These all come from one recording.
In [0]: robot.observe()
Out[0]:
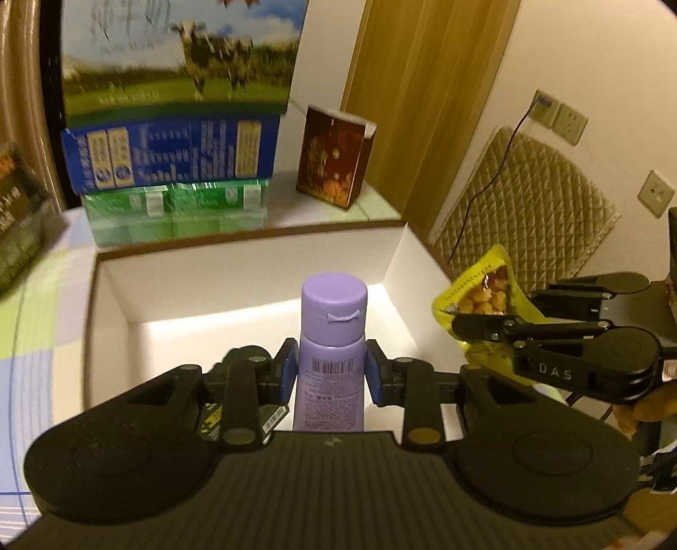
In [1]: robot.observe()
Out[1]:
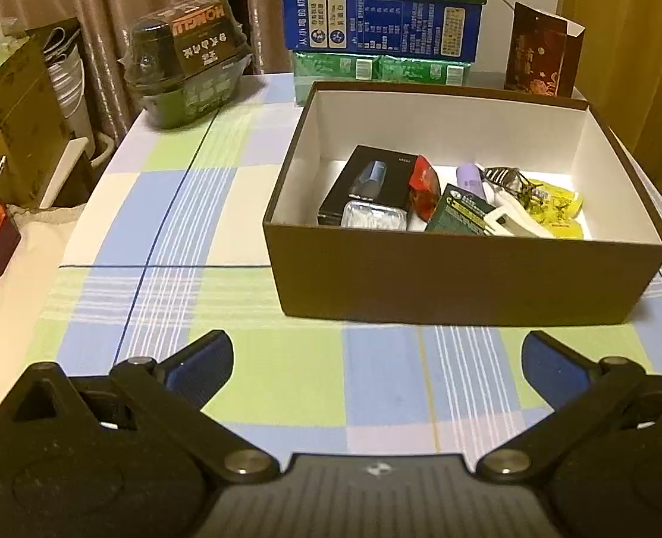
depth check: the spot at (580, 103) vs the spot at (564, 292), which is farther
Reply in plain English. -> The farther one is the spot at (580, 103).
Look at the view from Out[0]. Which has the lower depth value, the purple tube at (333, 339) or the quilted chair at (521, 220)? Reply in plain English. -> The purple tube is nearer.
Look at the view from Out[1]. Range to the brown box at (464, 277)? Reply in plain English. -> Roughly 13.4 inches from the viewpoint.
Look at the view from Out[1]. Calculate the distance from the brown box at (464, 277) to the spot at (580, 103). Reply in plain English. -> 11.7 inches or so.
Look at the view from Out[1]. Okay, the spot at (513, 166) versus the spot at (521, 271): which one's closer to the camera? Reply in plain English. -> The spot at (521, 271), I think.
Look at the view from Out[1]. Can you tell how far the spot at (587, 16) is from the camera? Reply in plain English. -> That's 24.6 inches.
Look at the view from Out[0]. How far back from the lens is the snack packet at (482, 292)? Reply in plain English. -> The depth is 8.3 inches.
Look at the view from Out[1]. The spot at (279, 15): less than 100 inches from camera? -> Yes
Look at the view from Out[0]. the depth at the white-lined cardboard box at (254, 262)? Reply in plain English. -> 12.5 inches from the camera.
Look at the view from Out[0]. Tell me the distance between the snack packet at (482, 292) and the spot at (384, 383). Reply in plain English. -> ~5.7 inches
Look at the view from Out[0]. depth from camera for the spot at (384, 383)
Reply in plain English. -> Looks like 4.0 inches.
